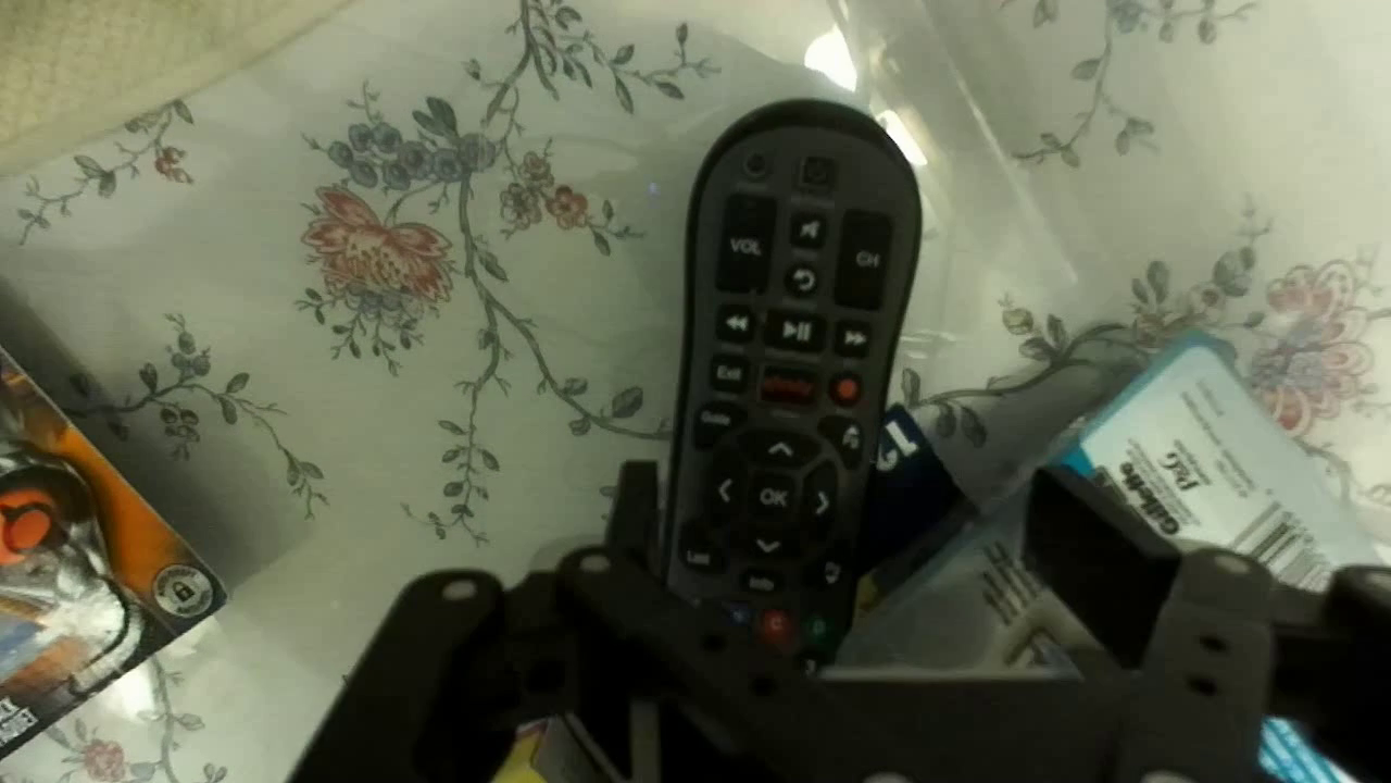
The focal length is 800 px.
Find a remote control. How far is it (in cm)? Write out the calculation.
Location: (788, 359)
Endpoints: (681, 358), (885, 396)
Apparent size = sqrt((885 - 681)^2 + (396 - 358)^2) = 208 px
True size: about 4.6 cm
Distance = focal length * true size / apparent size = 800 * 4.6 / 208 = 17.7 cm
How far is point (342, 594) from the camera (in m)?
0.227
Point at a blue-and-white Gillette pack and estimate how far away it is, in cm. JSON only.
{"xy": [1217, 457], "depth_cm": 17.3}
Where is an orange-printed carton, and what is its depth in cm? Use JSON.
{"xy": [88, 578], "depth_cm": 20.0}
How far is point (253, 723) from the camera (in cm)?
23.7
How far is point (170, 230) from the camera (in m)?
0.204
